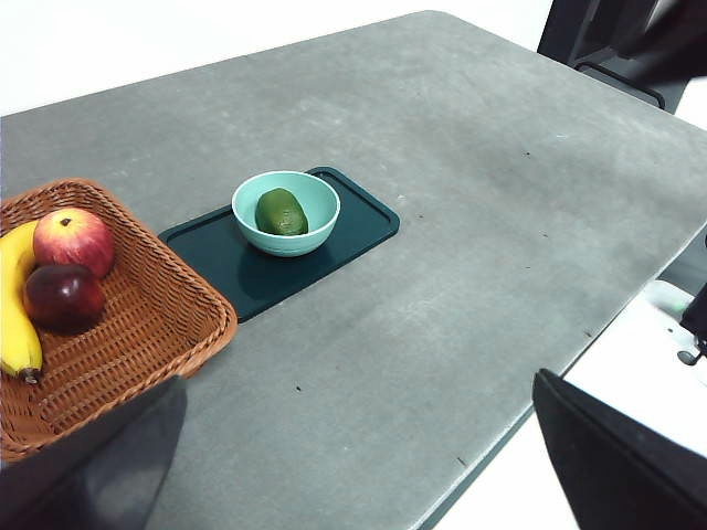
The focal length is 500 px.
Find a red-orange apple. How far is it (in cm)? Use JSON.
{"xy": [70, 234], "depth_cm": 47.3}
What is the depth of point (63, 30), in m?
0.721
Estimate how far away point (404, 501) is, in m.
0.408
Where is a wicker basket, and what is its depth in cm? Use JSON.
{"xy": [166, 320], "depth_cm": 49.3}
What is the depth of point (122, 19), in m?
0.768
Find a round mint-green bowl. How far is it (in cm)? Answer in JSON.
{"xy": [317, 198], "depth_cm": 61.3}
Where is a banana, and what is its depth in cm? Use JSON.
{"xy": [20, 348], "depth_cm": 41.7}
